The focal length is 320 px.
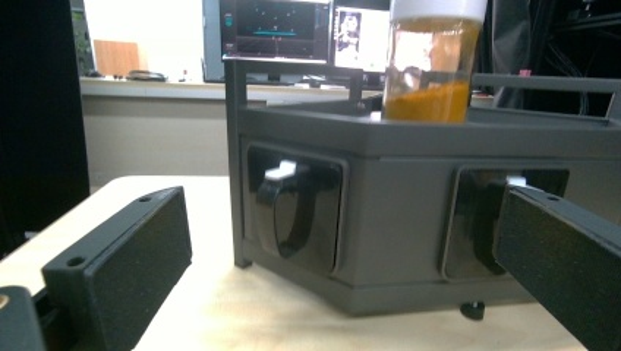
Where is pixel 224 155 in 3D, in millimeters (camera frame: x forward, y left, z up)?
(1588, 426, 104)

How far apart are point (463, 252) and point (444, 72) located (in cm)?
11.3

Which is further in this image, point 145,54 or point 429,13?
point 145,54

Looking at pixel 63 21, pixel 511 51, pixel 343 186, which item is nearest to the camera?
pixel 343 186

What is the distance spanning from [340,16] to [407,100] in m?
1.772

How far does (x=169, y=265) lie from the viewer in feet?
0.268

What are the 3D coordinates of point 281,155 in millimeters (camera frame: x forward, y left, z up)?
(196, 17, 13)

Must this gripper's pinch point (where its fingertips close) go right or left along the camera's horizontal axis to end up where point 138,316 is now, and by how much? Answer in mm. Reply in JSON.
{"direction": "left", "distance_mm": 47}

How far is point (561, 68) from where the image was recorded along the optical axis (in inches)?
52.24

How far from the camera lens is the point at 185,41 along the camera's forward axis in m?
3.366

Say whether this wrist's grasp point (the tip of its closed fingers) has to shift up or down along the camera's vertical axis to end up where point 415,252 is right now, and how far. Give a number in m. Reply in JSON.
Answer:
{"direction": "down", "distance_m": 0.039}

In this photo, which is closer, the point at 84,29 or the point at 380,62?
the point at 380,62

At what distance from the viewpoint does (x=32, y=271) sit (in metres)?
0.234

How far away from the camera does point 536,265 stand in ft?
0.273

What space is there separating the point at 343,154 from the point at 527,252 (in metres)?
0.104

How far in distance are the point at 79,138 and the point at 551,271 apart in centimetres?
131.0

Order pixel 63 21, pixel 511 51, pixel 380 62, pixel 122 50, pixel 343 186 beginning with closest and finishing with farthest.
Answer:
pixel 343 186 → pixel 63 21 → pixel 511 51 → pixel 380 62 → pixel 122 50

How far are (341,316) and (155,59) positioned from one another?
3905 millimetres

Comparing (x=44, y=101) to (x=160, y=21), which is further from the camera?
(x=160, y=21)

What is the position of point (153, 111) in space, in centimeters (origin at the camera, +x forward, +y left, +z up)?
(146.3, 72.5, 29.9)

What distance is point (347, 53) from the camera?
1824mm

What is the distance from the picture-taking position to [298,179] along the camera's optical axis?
0.615 feet

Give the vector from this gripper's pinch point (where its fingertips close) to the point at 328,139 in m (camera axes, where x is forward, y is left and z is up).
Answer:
(0.066, -0.001, 0.028)

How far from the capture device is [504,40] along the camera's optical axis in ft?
4.493

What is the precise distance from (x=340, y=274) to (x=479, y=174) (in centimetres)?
10.1

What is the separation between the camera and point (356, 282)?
19.2 cm

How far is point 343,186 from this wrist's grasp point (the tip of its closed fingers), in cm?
6.5
